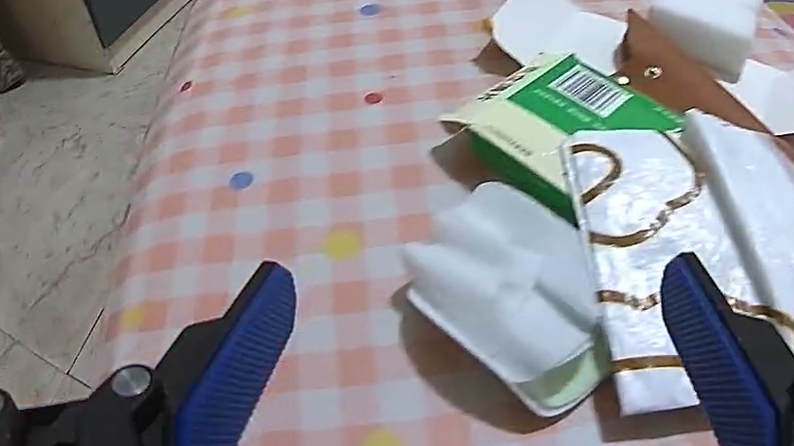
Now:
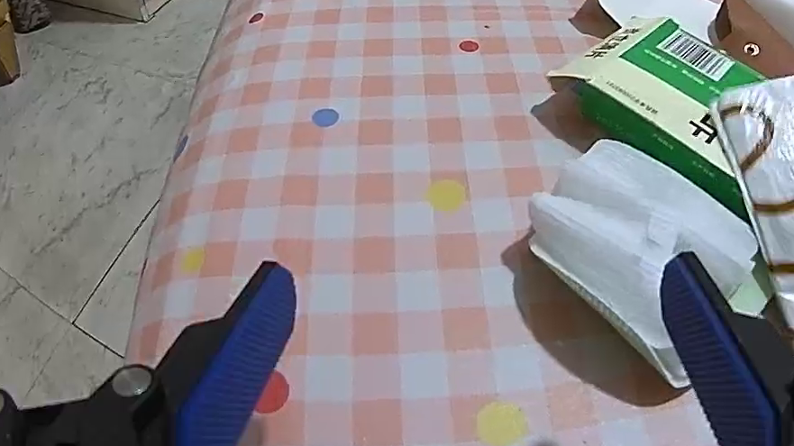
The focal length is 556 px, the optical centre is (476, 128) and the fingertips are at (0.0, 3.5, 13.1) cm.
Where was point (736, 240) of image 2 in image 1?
[584, 275]
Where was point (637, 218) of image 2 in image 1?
[498, 261]
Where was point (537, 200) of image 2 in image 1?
[410, 249]
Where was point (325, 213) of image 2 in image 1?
[240, 269]
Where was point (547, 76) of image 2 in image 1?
[442, 122]
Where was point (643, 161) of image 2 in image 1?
[517, 203]
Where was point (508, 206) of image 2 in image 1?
[399, 252]
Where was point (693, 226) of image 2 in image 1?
[551, 265]
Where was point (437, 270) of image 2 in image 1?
[333, 315]
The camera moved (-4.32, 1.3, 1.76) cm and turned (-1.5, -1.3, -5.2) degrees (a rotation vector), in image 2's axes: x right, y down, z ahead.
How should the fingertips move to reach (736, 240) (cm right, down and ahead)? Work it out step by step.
Same point in image 1: (584, 275)
Lens distortion: too large to triangulate
Depth by eye ~ 17.2 cm
Right of the camera ~ 8.8 cm
Down from the camera ~ 3.8 cm
From the fingertips = (right, down, depth) - fingertips = (8.8, 3.8, 17.2) - (0.0, 3.5, 13.1) = (8.8, 0.3, 4.1) cm
Between the fingers? no
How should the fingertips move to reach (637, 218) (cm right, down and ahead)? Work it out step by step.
Same point in image 1: (498, 261)
Lens distortion: small
Corrected for the turn = (498, 261) rotated by (1.5, 1.3, 5.2) degrees = (499, 248)
Disparity in x = 499 - 637 = -138 px
Pixels from centre = 499 - 476 = 23 px
Depth = (focal length * move right - pixels from centre * move ahead) / disparity = (556 * (-4.32) - 23 * 1.76) / (-138) = (-2401.92 - 40.48) / (-138) = -2442.4 / (-138) = 17.7 cm
Right of the camera ~ 5.3 cm
Down from the camera ~ 3.0 cm
From the fingertips = (right, down, depth) - fingertips = (5.3, 3.0, 17.7) - (0.0, 3.5, 13.1) = (5.3, -0.5, 4.6) cm
Between the fingers? no
